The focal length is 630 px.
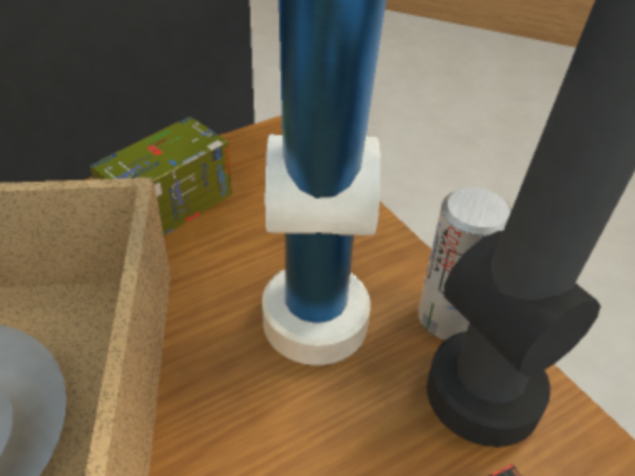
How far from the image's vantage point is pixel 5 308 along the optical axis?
0.56 m

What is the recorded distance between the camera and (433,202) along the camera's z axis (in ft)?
5.86

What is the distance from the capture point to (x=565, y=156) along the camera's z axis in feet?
1.13

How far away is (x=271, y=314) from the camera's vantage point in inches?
20.90

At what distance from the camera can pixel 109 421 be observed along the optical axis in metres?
0.36

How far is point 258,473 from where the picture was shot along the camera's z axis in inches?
18.45

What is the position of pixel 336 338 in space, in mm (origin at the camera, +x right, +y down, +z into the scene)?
(15, 81, 518)

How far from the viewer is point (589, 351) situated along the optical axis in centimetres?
144.4

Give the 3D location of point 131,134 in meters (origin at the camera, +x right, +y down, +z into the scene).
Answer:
(-0.252, -0.140, 0.836)

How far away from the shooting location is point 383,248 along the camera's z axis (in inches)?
25.29

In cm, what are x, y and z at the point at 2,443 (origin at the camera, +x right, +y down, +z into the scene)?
(-23.8, 15.6, 46.7)

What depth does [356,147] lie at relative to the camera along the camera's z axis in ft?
1.28
